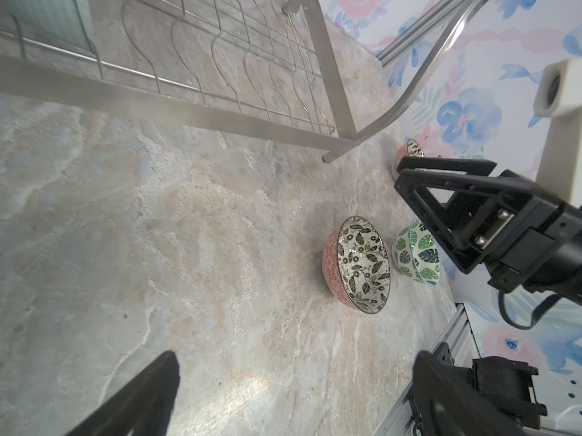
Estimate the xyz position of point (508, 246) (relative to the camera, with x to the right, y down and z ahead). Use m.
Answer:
(0.147, 0.018, 0.160)

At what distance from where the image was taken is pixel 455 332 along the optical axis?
582 millimetres

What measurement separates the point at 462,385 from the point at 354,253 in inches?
11.74

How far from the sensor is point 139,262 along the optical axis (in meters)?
0.202

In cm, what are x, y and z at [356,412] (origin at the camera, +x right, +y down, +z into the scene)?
(8.5, 23.6, 30.9)

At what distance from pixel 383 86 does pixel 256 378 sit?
744 millimetres

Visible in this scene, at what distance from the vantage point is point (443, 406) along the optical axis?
0.073 m

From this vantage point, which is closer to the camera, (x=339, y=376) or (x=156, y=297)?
(x=156, y=297)

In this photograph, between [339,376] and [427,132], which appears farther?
[427,132]

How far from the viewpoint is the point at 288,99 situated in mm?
387

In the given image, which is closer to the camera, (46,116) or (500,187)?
(500,187)

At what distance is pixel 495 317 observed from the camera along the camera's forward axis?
0.620 metres

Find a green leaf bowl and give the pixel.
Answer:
[417, 253]

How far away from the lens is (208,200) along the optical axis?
10.03 inches

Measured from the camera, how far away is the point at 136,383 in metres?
0.075

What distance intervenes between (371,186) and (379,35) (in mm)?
483

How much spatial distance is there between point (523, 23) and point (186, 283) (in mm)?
855

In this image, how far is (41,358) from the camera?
0.507ft
